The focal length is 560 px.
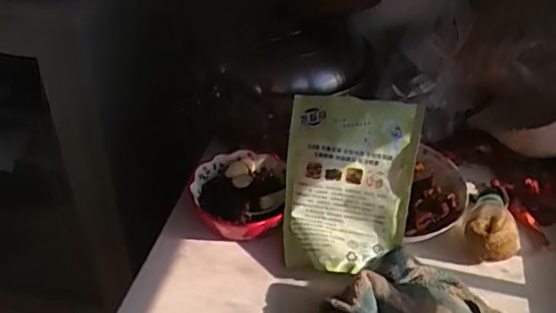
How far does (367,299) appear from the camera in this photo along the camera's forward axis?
1.845 ft

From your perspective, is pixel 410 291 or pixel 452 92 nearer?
pixel 410 291

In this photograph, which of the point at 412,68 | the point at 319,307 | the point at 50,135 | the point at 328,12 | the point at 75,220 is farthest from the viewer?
the point at 75,220

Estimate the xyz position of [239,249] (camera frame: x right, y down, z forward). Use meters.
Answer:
(-0.047, 0.112, 0.669)

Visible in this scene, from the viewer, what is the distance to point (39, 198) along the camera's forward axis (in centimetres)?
122.5

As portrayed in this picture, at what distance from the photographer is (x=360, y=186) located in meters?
0.648

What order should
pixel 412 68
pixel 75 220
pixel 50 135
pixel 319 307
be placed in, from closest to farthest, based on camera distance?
pixel 319 307 → pixel 412 68 → pixel 50 135 → pixel 75 220

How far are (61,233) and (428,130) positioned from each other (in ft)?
3.091

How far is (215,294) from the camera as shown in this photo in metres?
0.613

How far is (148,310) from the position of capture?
0.587m

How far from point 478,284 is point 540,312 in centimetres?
7.2

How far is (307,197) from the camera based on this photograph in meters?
0.649

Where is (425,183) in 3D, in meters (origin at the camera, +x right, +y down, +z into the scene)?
(0.201, 0.037, 0.760)

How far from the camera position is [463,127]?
0.830 m

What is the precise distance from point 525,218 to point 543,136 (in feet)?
0.396

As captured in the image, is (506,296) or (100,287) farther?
(100,287)

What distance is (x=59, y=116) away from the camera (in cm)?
104.2

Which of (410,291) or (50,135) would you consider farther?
(50,135)

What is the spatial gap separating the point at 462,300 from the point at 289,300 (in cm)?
18.8

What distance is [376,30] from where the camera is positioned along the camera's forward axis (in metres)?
0.802

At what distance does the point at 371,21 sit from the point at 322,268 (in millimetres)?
373

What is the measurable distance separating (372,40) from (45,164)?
70.1cm

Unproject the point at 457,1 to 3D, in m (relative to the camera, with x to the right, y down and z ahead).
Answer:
(0.266, -0.230, 0.824)
